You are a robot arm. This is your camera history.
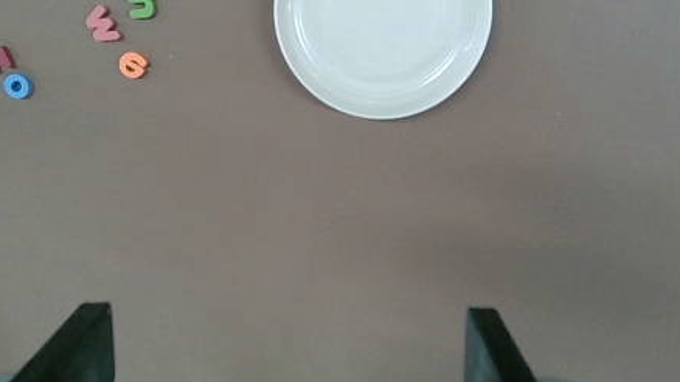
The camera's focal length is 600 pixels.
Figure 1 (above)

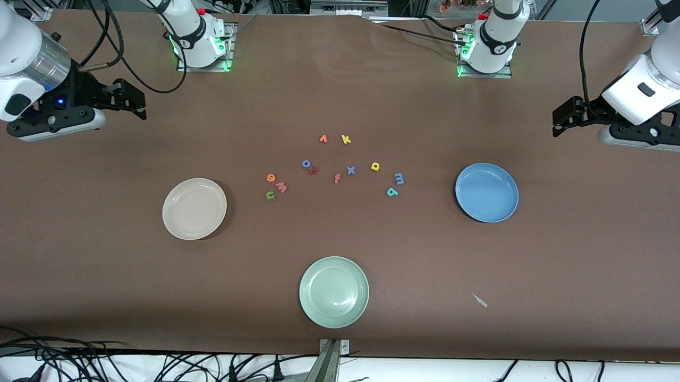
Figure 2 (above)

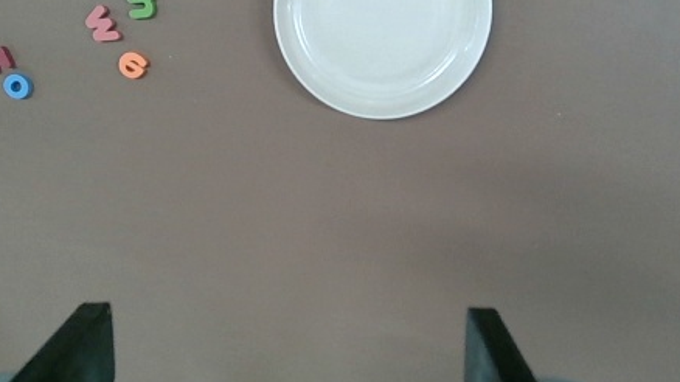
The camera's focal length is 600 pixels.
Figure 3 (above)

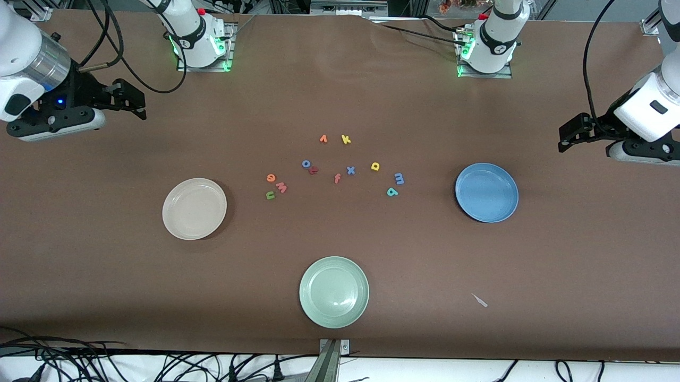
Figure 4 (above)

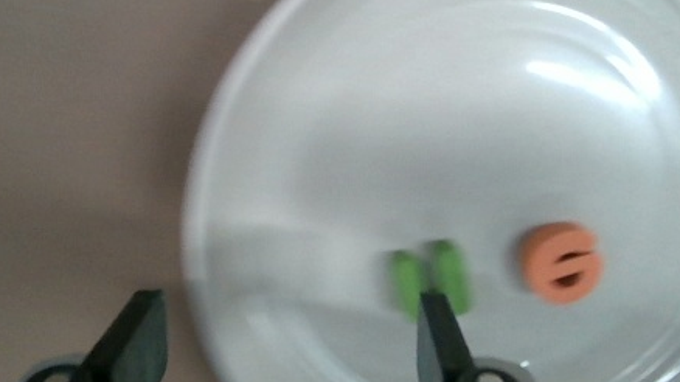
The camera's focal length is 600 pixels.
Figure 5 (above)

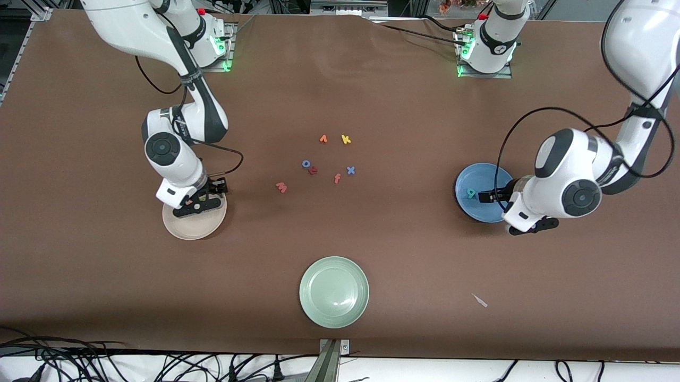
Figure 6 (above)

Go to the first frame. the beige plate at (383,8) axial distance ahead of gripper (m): 0.416
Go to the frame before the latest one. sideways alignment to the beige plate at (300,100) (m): 0.001 right
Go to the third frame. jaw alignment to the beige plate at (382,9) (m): 0.060 right; 0.099 up
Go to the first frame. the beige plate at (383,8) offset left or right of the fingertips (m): 0.061 right
